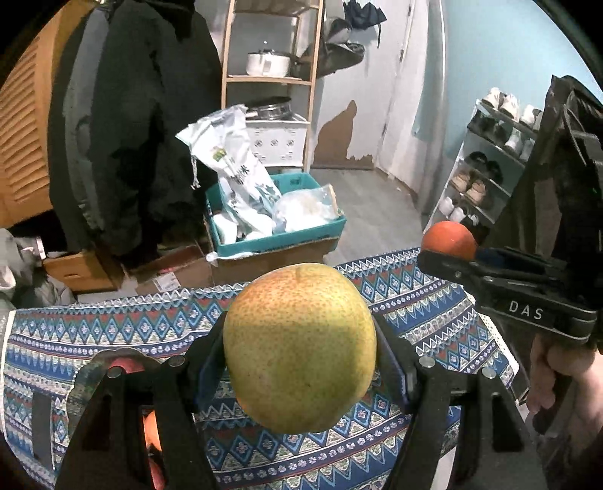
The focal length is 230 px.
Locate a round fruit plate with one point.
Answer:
(87,372)

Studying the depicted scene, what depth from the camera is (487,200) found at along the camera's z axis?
85.4cm

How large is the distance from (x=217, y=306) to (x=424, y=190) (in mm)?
1527

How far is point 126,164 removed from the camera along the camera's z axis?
1.213 ft

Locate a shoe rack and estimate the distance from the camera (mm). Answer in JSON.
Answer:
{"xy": [490, 166], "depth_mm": 816}

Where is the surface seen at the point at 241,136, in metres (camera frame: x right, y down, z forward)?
(-0.158, -0.320, 0.555)

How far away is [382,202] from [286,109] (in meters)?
0.977

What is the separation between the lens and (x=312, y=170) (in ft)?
5.524

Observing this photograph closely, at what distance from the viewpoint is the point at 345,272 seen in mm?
441

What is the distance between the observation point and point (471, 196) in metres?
0.906

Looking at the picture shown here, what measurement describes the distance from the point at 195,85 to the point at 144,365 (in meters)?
0.628

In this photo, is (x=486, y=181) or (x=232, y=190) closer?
(x=232, y=190)

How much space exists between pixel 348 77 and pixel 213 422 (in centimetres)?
181.4

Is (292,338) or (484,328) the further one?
(484,328)

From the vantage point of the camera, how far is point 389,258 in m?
0.484

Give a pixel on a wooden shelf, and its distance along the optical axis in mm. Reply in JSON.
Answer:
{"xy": [271, 80], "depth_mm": 568}

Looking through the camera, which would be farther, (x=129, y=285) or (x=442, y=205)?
(x=442, y=205)

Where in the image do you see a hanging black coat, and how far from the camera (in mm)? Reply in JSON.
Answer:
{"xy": [124, 132], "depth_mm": 328}

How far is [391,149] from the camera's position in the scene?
1.654m

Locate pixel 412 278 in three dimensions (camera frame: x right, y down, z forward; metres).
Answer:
(0.249, 0.054, 0.469)

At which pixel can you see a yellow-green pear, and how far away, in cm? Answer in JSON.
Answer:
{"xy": [299, 346], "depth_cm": 7.4}

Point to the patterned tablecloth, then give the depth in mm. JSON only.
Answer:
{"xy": [112, 323], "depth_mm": 294}

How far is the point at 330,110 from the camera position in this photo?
139.5cm
